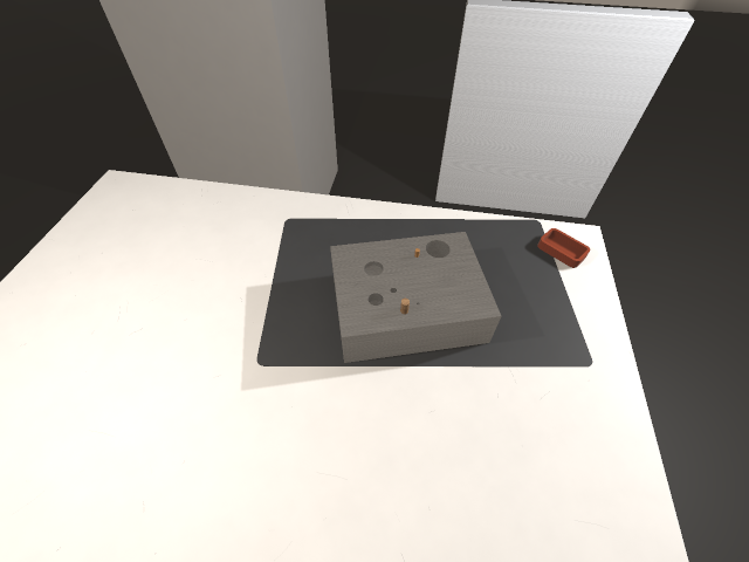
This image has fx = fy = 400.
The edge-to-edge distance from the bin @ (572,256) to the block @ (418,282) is 6 inches.
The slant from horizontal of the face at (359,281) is 0°.
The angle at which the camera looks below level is 51°.
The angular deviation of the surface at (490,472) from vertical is 90°.
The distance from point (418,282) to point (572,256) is 12 inches.
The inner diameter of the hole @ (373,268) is 1 inch.
